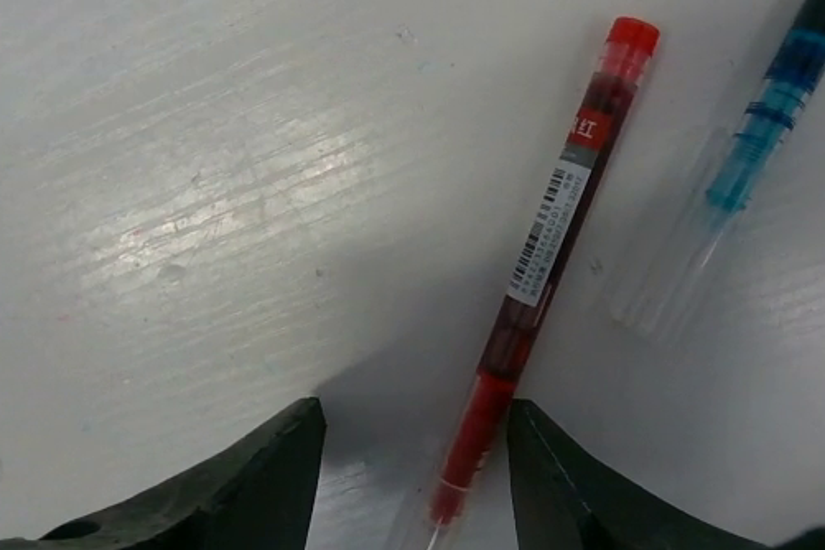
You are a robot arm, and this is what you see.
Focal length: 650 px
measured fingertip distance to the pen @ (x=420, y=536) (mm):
31
